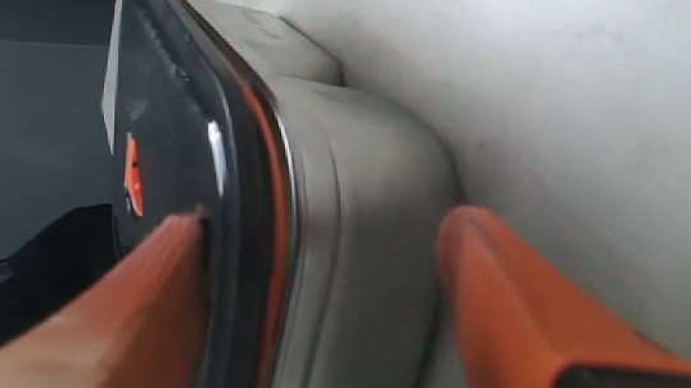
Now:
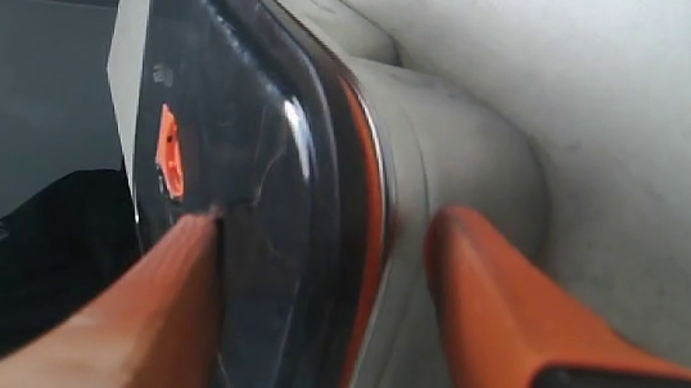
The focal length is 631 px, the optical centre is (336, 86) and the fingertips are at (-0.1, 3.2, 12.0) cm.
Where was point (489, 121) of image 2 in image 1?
[408, 127]
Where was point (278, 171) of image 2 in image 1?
[203, 186]
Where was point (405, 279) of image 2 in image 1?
[321, 273]
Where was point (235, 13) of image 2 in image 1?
[173, 44]
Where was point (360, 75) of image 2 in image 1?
[280, 93]
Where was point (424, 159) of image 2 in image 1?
[336, 165]
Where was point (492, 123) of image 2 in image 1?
[410, 129]
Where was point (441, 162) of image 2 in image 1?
[353, 166]
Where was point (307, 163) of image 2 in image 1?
[224, 174]
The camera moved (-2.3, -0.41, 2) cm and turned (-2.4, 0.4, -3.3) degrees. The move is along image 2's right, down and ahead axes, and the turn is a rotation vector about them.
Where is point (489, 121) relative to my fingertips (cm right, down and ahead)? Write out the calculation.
Match in image 1: (408, 127)
Lens distortion: small
Without the rotation = (408, 127) rotated by (2.4, -0.4, 3.3) degrees = (402, 104)
Disparity in x = 402 - 489 = -87 px
Pixels from centre = 402 - 336 = 66 px
Depth = (focal length * move right - pixels from centre * move ahead) / disparity = (631 * (-2.3) - 66 * 2) / (-87) = (-1451.3 - 132) / (-87) = -1583.3 / (-87) = 18.2 cm
Right of the camera = (x - centre x) * depth / focal length = (489 - 336) * 18.2 / 631 = 4.4 cm
Down from the camera = (y - centre y) * depth / focal length = (121 - 86) * 18.2 / 631 = 1.0 cm
From the fingertips = (right, down, depth) - fingertips = (4.4, 1.0, 18.2) - (-0.1, 3.2, 12.0) = (4.5, -2.2, 6.2) cm
Between the fingers? no
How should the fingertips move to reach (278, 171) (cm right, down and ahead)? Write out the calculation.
Match in image 1: (203, 186)
Lens distortion: small
Without the rotation = (203, 186) rotated by (2.4, -0.4, 3.3) degrees = (194, 151)
Disparity in x = 194 - 278 = -84 px
Pixels from centre = 194 - 336 = -142 px
Depth = (focal length * move right - pixels from centre * move ahead) / disparity = (631 * (-2.3) - (-142) * 2) / (-84) = (-1451.3 - (-284)) / (-84) = -1167.3 / (-84) = 13.9 cm
Right of the camera = (x - centre x) * depth / focal length = (278 - 336) * 13.9 / 631 = -1.3 cm
Down from the camera = (y - centre y) * depth / focal length = (171 - 86) * 13.9 / 631 = 1.9 cm
From the fingertips = (right, down, depth) - fingertips = (-1.3, 1.9, 13.9) - (-0.1, 3.2, 12.0) = (-1.2, -1.3, 1.9) cm
Between the fingers? no
